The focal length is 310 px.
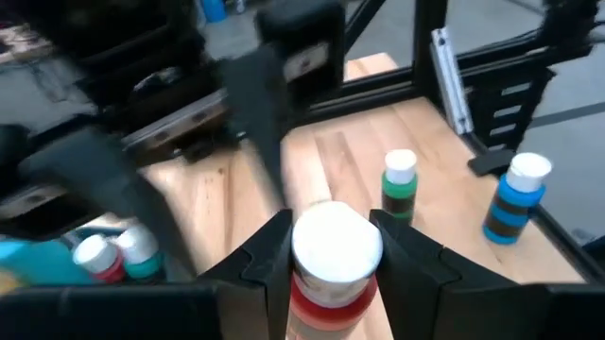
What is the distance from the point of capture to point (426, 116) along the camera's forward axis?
1.540ft

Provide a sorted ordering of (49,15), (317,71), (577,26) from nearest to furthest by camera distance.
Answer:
(49,15) < (317,71) < (577,26)

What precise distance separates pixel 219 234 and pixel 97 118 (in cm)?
26.9

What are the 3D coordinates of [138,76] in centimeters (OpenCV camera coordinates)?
(-7.4, -4.3, 13.6)

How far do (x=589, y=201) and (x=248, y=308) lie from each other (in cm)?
153.8

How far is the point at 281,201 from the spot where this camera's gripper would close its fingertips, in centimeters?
2.3

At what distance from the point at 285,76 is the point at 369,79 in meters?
0.43

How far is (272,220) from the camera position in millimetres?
95

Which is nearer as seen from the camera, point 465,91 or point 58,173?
point 58,173

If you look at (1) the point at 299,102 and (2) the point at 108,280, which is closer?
(1) the point at 299,102

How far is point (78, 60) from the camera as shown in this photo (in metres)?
0.12

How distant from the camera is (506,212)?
277mm

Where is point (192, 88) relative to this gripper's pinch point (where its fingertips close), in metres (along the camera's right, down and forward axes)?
(-0.063, -0.059, 0.033)

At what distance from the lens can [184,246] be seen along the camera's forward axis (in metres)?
0.11

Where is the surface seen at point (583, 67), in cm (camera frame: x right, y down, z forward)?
(157.7, -59.6, 171.5)

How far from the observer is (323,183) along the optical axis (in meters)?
0.41

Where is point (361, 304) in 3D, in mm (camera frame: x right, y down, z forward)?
(18, 43, 99)

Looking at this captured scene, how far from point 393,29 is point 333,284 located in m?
2.95

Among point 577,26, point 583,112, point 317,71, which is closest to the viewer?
point 317,71

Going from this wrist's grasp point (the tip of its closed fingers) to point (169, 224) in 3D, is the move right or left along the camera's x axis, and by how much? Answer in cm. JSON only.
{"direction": "left", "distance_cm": 6.1}

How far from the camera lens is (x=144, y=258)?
0.877 ft

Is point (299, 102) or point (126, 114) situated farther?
point (299, 102)

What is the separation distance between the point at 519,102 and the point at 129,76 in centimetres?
59.9

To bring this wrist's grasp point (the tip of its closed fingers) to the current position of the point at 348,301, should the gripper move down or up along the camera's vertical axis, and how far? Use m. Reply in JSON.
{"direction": "down", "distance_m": 0.021}

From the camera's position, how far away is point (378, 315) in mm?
280

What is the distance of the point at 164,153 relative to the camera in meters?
0.16
